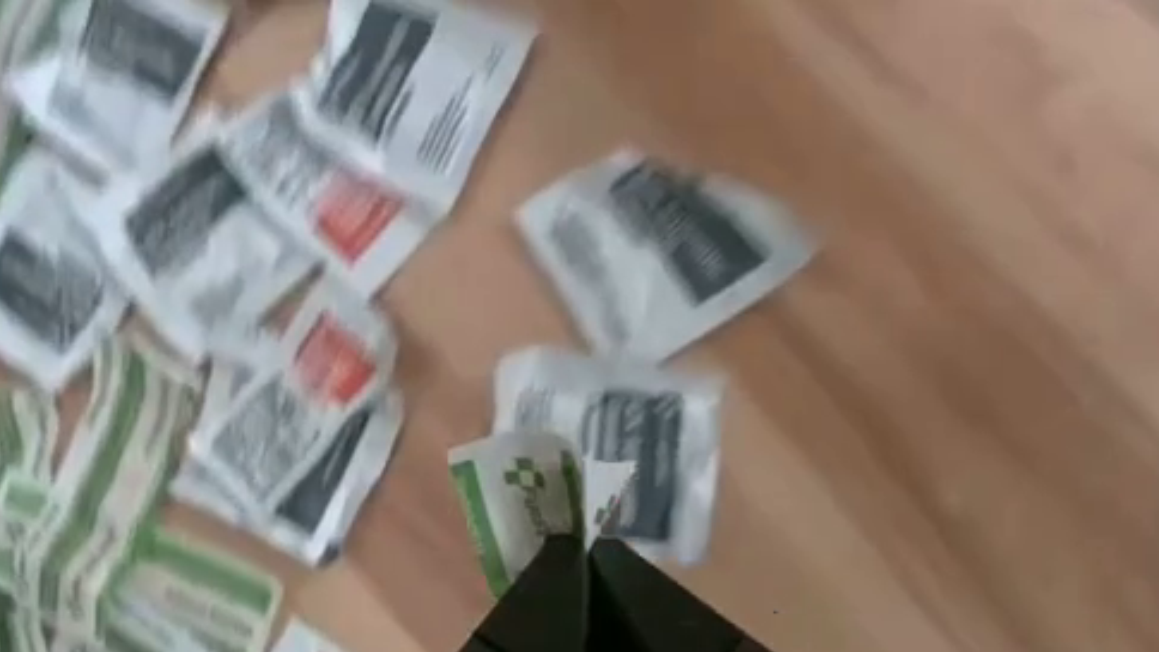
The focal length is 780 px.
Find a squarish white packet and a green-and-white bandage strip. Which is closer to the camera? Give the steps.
Squarish white packet: at (666, 248), depth ≈ 18.4 cm
Green-and-white bandage strip: at (125, 447), depth ≈ 21.1 cm
Compare the depths: 18.4 < 21.1
Closer: squarish white packet
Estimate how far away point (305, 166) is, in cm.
20.1
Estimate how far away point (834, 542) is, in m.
0.18
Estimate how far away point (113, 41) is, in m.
0.21
